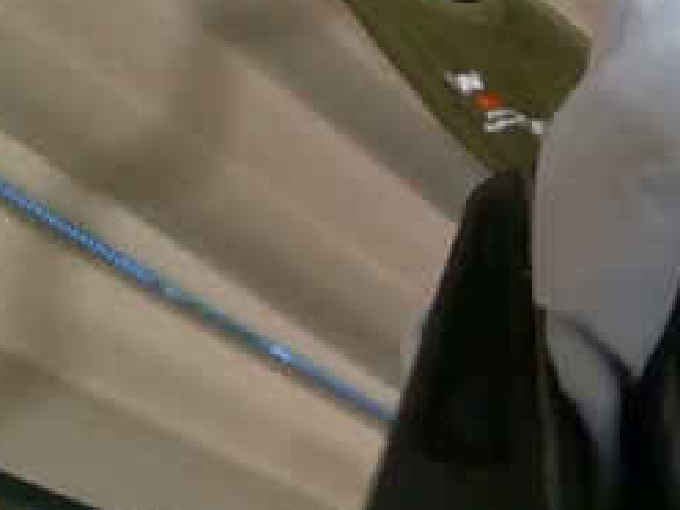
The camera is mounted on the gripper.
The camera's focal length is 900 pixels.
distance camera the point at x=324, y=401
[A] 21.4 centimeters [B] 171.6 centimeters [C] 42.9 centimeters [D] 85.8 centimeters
[D]
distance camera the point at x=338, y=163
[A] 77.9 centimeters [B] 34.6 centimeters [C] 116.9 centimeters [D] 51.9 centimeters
[A]
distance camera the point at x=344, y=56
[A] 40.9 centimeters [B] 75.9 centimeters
[B]
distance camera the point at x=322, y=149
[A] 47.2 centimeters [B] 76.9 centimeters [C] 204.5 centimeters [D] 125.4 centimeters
[B]
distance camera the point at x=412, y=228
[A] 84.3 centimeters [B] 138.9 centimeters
[A]
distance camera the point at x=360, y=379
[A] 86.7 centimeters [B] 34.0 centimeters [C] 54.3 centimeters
[A]
